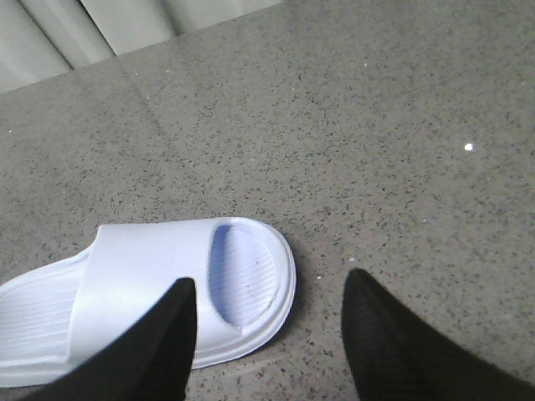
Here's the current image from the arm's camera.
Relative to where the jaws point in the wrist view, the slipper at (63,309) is 103 mm down.
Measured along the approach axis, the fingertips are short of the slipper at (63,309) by 139 mm.
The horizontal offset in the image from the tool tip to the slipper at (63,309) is 140 mm to the left.
